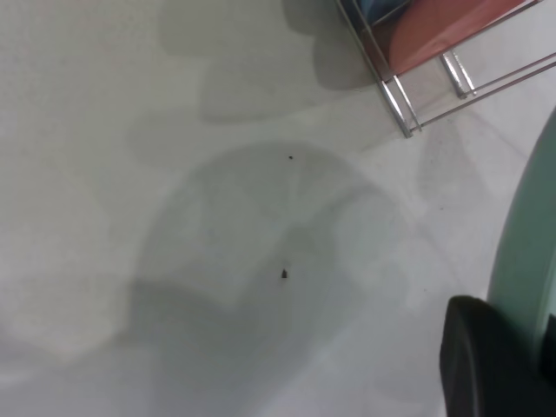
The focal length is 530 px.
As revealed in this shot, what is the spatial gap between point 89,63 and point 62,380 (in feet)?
0.427

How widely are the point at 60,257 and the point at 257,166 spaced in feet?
0.359

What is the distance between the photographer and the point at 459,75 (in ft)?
1.322

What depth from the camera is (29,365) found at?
19.2 centimetres

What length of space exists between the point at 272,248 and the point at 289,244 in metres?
0.012

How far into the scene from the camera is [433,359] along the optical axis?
33.8 centimetres

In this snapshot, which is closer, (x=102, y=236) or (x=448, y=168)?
(x=102, y=236)

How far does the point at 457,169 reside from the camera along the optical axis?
1.303ft

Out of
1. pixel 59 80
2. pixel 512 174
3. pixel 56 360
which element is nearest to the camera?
pixel 56 360

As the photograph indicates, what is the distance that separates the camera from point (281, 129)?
293 millimetres

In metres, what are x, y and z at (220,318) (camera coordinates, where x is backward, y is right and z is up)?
(-0.246, -0.029, -0.048)

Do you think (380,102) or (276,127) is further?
(380,102)

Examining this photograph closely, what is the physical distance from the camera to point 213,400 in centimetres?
23.5

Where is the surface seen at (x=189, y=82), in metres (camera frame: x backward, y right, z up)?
(-0.261, -0.046, 0.065)

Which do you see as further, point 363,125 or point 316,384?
point 363,125

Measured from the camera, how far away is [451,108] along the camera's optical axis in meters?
0.397

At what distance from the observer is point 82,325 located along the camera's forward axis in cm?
20.7

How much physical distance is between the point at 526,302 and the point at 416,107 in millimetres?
283

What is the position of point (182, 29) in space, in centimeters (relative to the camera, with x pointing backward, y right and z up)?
(-26.4, -5.0, 9.1)

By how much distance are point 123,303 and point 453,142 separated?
0.917 ft

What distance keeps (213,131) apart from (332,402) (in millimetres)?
152

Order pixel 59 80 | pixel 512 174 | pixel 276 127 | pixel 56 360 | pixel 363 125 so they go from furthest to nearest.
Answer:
pixel 512 174
pixel 363 125
pixel 276 127
pixel 59 80
pixel 56 360

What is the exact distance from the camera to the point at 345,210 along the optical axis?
0.312 m
